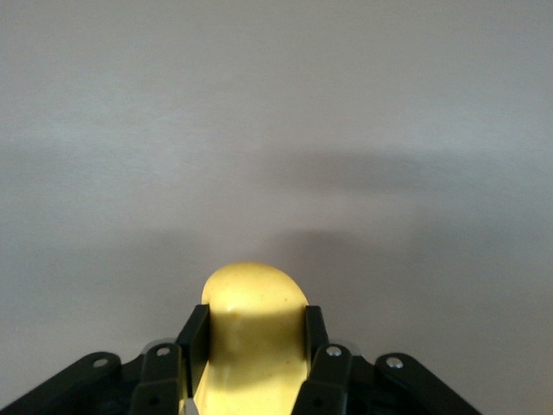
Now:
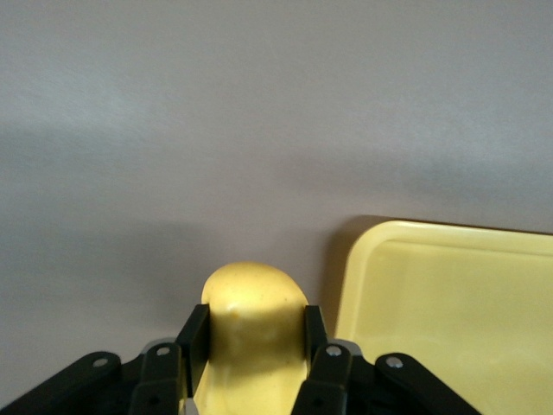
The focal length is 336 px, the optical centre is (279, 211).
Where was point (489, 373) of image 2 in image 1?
out of view
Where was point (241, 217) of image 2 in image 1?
[519, 298]
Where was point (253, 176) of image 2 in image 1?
[534, 258]
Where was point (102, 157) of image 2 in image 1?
[389, 248]
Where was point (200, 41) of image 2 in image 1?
[491, 133]
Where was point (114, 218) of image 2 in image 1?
[396, 306]
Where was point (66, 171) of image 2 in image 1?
[353, 263]
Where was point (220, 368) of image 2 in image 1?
moved
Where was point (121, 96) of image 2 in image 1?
[412, 188]
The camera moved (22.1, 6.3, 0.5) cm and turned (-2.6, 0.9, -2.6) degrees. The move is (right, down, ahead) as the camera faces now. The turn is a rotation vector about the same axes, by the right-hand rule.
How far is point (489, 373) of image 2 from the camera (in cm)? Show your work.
In image 1: out of view, so can't triangulate
Depth: about 30.5 cm
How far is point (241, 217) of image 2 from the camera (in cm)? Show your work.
In image 1: (519, 298)
Lens distortion: small
With the camera's turn undone = (519, 298) rotated by (2.6, -0.9, 2.6) degrees = (505, 291)
Parallax in x = 505 - 241 = 264 px
Pixels from centre = 505 - 279 = 226 px
Depth = (focal length * move right - pixels from centre * move ahead) / parallax = (336 * 22.1 - 226 * 0.5) / 264 = (7425.6 - 113) / 264 = 7312.6 / 264 = 27.7 cm
